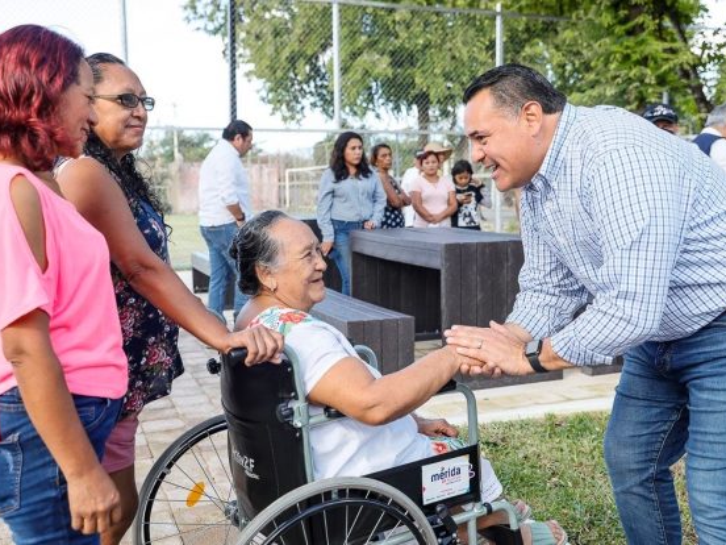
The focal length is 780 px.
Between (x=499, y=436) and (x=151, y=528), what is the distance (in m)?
1.91

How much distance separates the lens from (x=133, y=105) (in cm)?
220

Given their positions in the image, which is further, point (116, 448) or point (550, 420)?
point (550, 420)

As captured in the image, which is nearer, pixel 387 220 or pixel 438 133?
pixel 387 220

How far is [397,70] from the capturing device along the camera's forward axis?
11.1m

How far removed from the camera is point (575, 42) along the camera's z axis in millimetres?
13023

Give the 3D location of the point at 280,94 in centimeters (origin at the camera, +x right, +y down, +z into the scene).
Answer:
(-114, -247, 1076)

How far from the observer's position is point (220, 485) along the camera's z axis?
11.7ft

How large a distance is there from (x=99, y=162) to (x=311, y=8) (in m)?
8.60

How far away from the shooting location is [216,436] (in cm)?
436

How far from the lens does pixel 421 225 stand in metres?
7.99

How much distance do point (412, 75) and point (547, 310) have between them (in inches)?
364

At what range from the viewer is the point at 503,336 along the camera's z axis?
7.66 ft

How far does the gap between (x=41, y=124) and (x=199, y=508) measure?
2.32m

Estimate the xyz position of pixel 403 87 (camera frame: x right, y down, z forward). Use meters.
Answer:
(0.58, -2.66, 11.17)

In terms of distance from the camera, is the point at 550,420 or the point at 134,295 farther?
the point at 550,420

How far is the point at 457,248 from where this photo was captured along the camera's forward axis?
17.1 feet

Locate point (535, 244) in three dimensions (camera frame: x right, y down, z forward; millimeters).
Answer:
(558, -91, 2514)

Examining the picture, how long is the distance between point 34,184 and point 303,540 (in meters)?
1.14

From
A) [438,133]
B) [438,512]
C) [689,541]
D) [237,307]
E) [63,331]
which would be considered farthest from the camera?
[438,133]

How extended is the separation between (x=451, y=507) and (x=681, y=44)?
11.6 m

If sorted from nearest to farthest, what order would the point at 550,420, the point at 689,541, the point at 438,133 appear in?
the point at 689,541
the point at 550,420
the point at 438,133

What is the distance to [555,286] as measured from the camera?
100 inches
